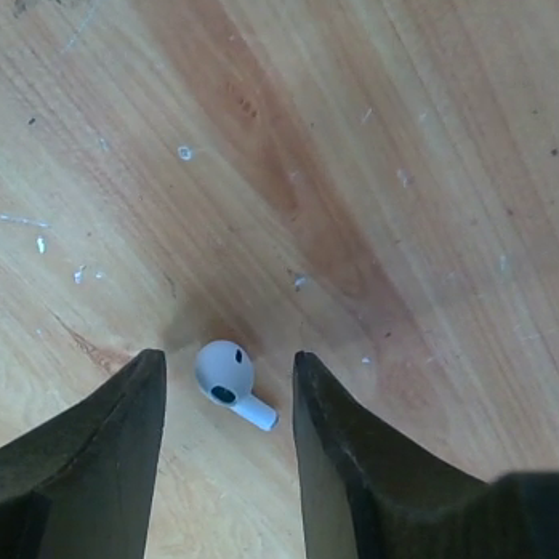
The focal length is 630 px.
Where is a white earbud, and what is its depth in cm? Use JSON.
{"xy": [225, 374], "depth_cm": 15.0}
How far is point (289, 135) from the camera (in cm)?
12.4
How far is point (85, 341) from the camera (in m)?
0.155
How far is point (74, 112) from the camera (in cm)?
12.2
